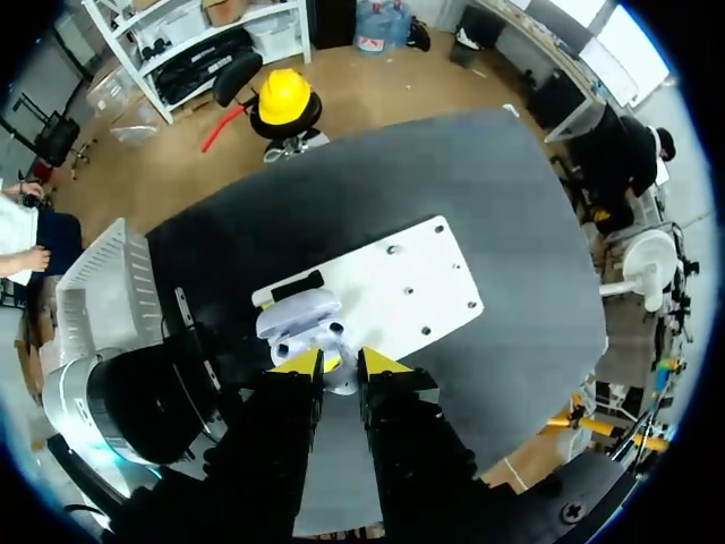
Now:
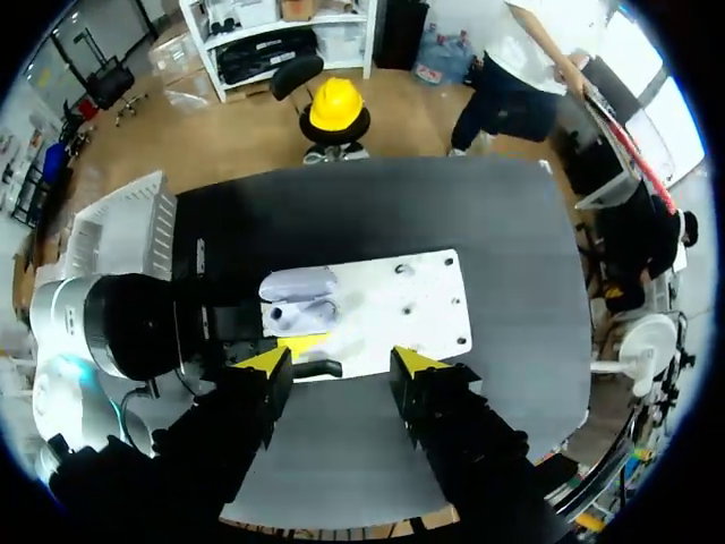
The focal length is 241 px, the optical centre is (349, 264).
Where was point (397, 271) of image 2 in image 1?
[389, 252]
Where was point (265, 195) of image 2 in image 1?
[234, 209]
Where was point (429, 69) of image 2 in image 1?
[371, 39]
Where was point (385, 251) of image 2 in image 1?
[372, 234]
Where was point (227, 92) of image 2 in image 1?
[172, 113]
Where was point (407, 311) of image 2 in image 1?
[409, 290]
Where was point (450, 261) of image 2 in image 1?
[440, 228]
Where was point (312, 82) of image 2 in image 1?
[254, 80]
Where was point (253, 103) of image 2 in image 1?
[200, 116]
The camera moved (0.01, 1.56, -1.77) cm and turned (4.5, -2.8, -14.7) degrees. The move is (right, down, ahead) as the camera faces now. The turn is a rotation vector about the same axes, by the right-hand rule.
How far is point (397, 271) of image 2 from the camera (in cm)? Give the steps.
In image 1: (389, 252)
Lens distortion: small
Corrected for the turn = (389, 252) rotated by (-4.5, 2.8, 14.7) degrees = (400, 283)
Shift in y = 283 - 271 = 12 px
Pixels from centre = 283 - 264 = 19 px
Depth = (focal length × move down - pixels from centre × move ahead) / shift = (241 × 1.56 - 19 × (-1.77)) / 12 = (375.96 - (-33.63)) / 12 = 409.59 / 12 = 34.1 cm
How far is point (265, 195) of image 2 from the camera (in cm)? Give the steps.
In image 1: (234, 209)
Lens distortion: too large to triangulate
Estimated depth ≈ 36.9 cm
